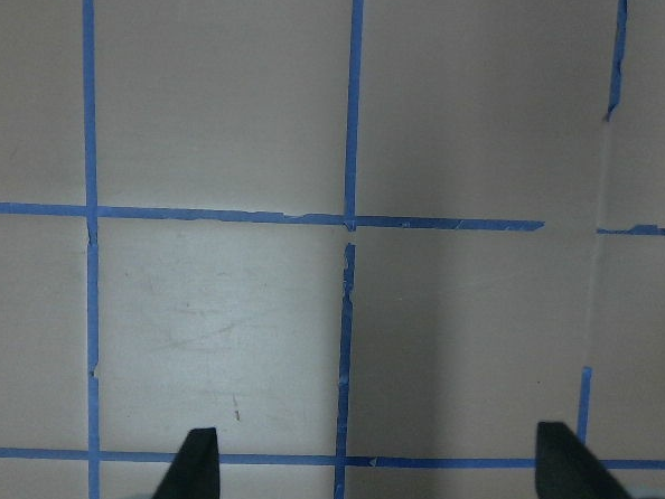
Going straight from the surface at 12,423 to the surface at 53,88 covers thirty-two centimetres.
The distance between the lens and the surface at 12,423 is fifty-one centimetres.
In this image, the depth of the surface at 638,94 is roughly forty-nine centimetres.
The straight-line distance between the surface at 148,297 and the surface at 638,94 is fifty centimetres.
